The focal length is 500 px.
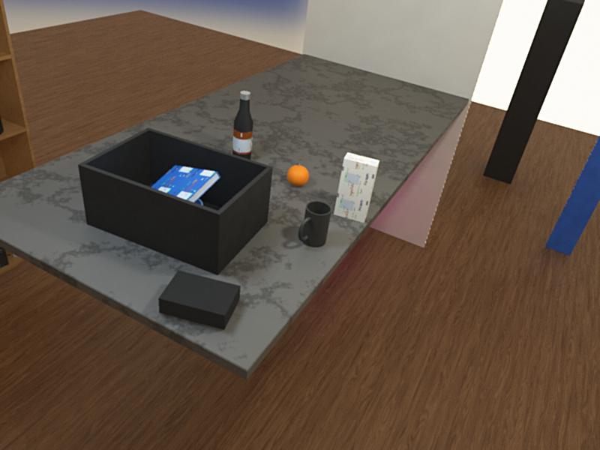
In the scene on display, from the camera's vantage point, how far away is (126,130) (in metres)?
1.72

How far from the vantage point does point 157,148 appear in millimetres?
1386

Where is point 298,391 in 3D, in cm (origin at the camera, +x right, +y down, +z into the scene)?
(-0.7, 66.4, 201.2)

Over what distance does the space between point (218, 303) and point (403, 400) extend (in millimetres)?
1281

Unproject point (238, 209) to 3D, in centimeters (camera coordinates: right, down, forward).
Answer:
(-14.2, -3.5, 115.6)

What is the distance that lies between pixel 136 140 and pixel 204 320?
565mm

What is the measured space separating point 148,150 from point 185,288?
509mm

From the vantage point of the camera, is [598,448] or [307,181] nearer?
[307,181]

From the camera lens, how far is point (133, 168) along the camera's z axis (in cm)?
135.7

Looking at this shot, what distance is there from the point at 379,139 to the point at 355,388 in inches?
39.59

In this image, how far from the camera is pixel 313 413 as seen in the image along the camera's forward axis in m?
1.94

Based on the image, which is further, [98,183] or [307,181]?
[307,181]

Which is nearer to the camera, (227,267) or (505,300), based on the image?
(227,267)

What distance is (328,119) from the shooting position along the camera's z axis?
6.608ft

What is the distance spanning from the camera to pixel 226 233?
1.14 meters

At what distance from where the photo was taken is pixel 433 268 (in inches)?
109.64

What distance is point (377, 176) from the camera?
1.66 m
